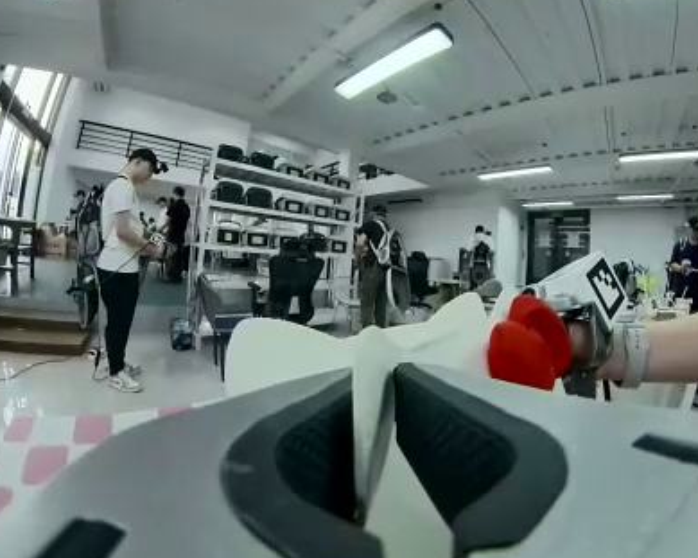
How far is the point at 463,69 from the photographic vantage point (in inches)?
77.56

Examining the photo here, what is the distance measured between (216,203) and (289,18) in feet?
6.004

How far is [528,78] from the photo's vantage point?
1856 mm

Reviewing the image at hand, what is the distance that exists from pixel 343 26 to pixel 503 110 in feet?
6.814

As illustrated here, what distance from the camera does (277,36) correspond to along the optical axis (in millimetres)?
1837

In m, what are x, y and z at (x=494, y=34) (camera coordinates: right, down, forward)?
(1.137, -1.928, 1.438)

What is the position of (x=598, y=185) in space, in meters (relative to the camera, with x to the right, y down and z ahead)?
(5.016, -1.716, 3.922)

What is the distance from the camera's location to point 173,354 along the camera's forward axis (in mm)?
2373

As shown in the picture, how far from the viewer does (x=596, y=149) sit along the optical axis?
2.871 metres

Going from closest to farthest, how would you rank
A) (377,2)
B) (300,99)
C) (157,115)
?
(377,2) < (300,99) < (157,115)

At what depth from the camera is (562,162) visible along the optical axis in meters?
3.488

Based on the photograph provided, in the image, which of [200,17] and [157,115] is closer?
[200,17]

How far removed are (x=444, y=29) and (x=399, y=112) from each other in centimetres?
192.2

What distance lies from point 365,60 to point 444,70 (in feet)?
2.612

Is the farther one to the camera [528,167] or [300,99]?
[528,167]

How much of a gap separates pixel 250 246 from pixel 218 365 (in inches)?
51.11

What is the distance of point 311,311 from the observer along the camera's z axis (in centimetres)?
265.7

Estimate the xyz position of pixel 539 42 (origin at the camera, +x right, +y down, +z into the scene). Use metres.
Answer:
(1.538, -1.902, 1.368)

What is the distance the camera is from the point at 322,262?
2.556m

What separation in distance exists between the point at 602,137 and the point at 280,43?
4.270 m

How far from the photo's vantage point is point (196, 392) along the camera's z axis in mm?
1876

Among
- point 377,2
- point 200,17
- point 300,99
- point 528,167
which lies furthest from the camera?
point 528,167

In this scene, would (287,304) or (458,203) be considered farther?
(458,203)
